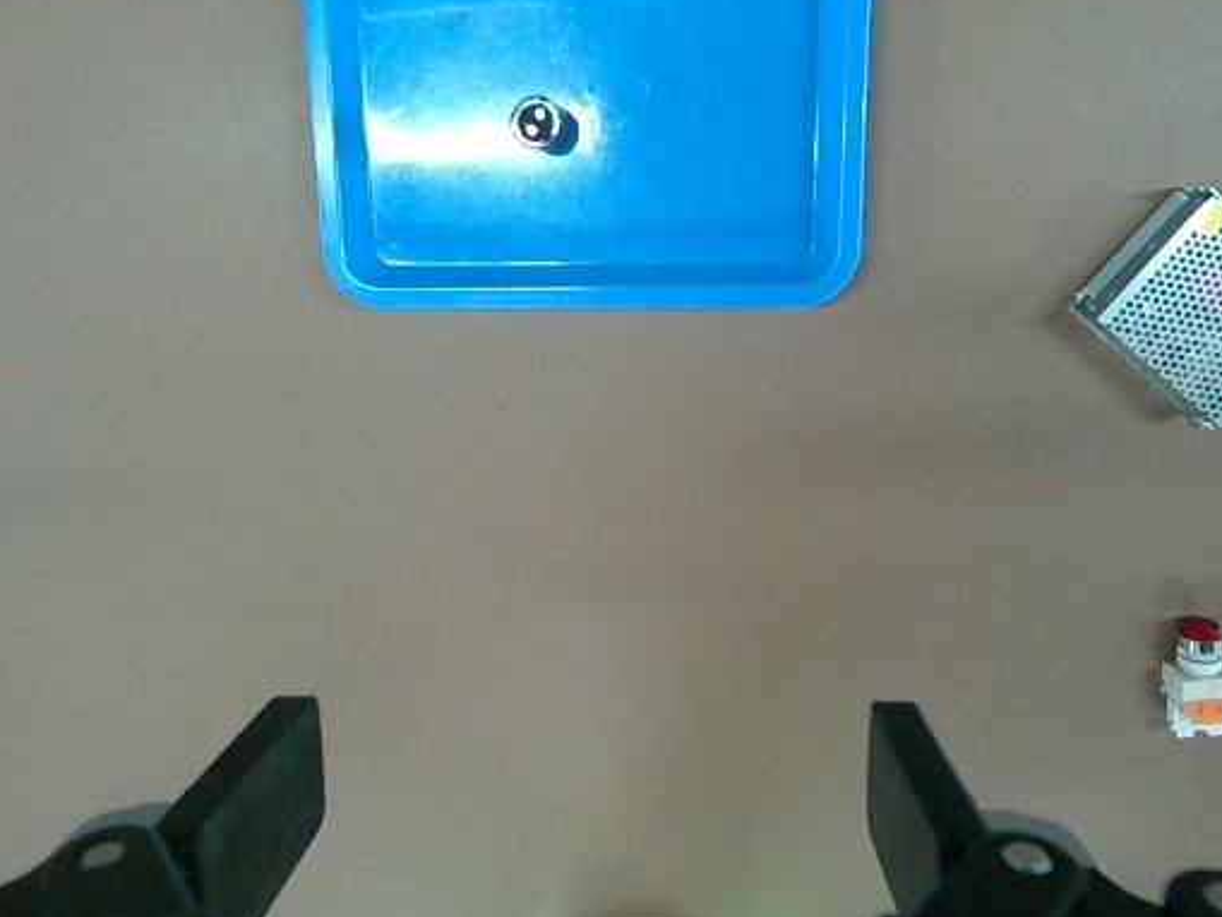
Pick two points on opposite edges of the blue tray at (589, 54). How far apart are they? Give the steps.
Real span: about 33.0 cm
Edges: (310, 73), (865, 73)
Span in pixels = 865 - 310 = 555 px
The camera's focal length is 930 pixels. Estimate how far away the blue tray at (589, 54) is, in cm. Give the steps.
Distance = focal length * real span / span in pixels = 930 * 33.0 / 555 = 55.3 cm
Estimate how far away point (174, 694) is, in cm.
67.6
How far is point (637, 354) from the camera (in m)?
0.61
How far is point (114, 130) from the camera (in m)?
0.59
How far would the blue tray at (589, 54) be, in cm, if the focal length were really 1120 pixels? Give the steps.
Distance = focal length * real span / span in pixels = 1120 * 33.0 / 555 = 66.6 cm
